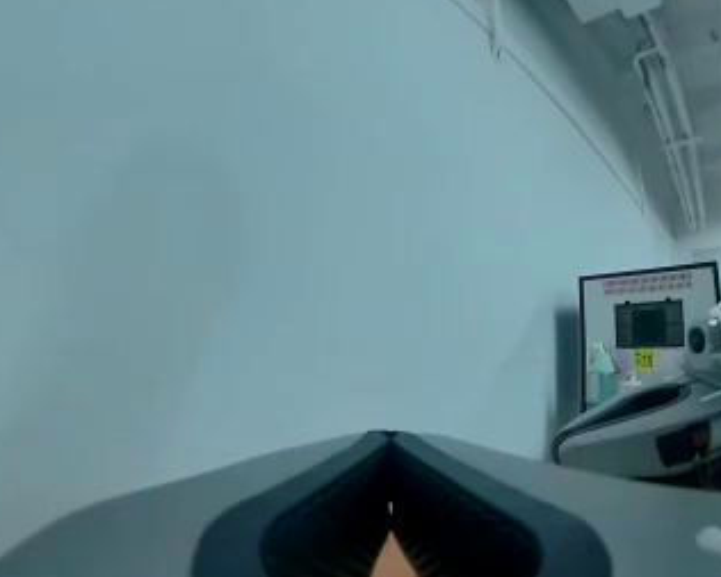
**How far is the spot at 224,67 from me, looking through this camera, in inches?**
18.5 inches.

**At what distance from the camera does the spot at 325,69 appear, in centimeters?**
58.3 centimeters.

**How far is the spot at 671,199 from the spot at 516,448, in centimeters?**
561.9 centimeters.

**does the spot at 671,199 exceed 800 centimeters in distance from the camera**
No.

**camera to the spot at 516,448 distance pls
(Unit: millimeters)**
852 millimeters.

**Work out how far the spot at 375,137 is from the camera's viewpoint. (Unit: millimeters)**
643 millimeters.

